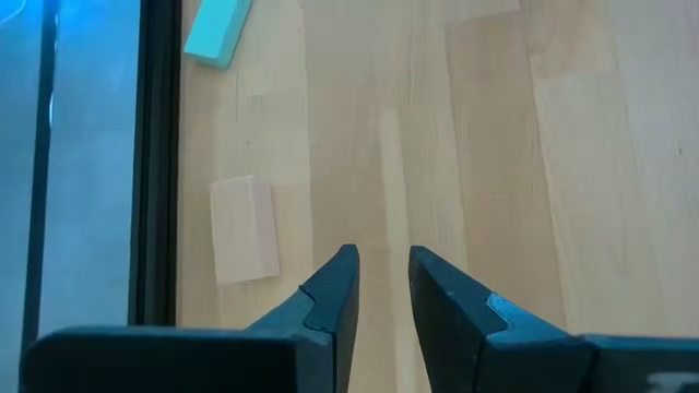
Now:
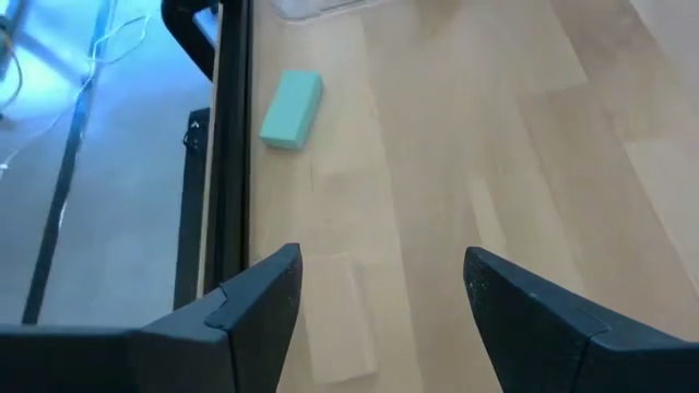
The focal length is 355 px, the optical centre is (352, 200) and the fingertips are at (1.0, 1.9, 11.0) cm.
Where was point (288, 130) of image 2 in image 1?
[212, 46]
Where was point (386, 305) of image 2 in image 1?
[291, 221]
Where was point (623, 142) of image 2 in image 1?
[534, 79]
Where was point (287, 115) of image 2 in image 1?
[212, 29]
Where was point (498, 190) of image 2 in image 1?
[407, 122]
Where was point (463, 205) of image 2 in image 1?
[372, 135]
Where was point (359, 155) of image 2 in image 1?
[282, 77]
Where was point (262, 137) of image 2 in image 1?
[186, 52]
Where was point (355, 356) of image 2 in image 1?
[260, 262]
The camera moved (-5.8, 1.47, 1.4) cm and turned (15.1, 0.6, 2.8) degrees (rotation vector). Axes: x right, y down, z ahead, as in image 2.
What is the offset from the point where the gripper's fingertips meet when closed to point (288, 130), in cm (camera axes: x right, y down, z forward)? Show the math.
Same point in image 1: (212, 46)
Lens distortion: small
Without the rotation = (212, 46) rotated by (-15.1, -0.6, -2.8) degrees = (213, 154)
Disparity in x = 213 − 288 = -75 px
Pixels from centre = 213 − 352 = -139 px
Depth = (focal length × move right − pixels from centre × move ahead) / disparity = (355 × (-5.8) − (-139) × 1.4) / (-75) = (-2059 − (-194.6)) / (-75) = -1864.4 / (-75) = 24.9 cm
Right of the camera = (x − centre x) × depth / focal length = (288 − 352) × 24.9 / 355 = -4.5 cm
Down from the camera = (y − centre y) × depth / focal length = (130 − 200) × 24.9 / 355 = -4.9 cm
From the fingertips = (right, down, depth) − fingertips = (-4.5, -4.9, 24.9) − (1.0, 1.9, 11.0) = (-5.5, -6.8, 13.9) cm
If I closed now, would that point be between the fingertips? no
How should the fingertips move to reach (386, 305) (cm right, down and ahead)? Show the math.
Same point in image 1: (291, 221)
Lens distortion: small
Without the rotation = (291, 221) rotated by (-15.1, -0.6, -2.8) degrees = (287, 322)
Disparity in x = 287 − 386 = -99 px
Pixels from centre = 287 − 352 = -65 px
Depth = (focal length × move right − pixels from centre × move ahead) / disparity = (355 × (-5.8) − (-65) × 1.4) / (-99) = (-2059 − (-91)) / (-99) = -1968 / (-99) = 19.9 cm
Right of the camera = (x − centre x) × depth / focal length = (386 − 352) × 19.9 / 355 = 1.9 cm
Down from the camera = (y − centre y) × depth / focal length = (305 − 200) × 19.9 / 355 = 5.9 cm
From the fingertips = (right, down, depth) − fingertips = (1.9, 5.9, 19.9) − (1.0, 1.9, 11.0) = (0.9, 4.0, 8.9) cm
If I closed now, would that point be between the fingertips? no
